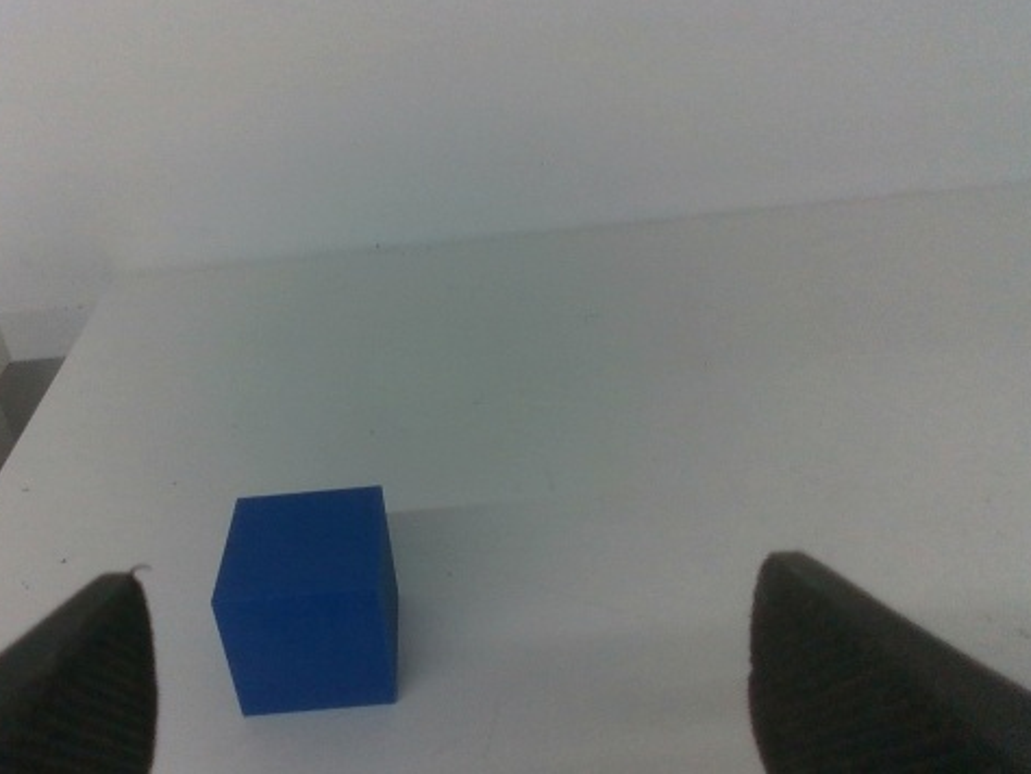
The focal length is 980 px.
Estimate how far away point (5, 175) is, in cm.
59.8
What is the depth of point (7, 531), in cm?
41.7
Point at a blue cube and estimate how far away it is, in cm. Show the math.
Pixel: (305, 577)
Edges: (295, 493), (314, 708)
Apparent span = √((314 − 295)² + (708 − 493)²) = 216 px
Physical span ≈ 6.8 cm
Depth = focal length × physical span ÷ apparent span = 980 × 6.8 ÷ 216 = 30.9 cm
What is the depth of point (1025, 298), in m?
0.491
